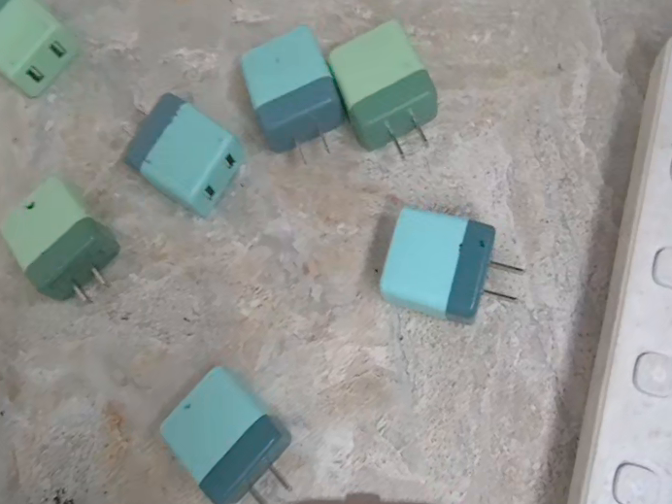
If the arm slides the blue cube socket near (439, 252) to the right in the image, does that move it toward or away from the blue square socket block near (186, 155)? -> away from
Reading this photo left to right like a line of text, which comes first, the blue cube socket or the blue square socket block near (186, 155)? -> the blue square socket block
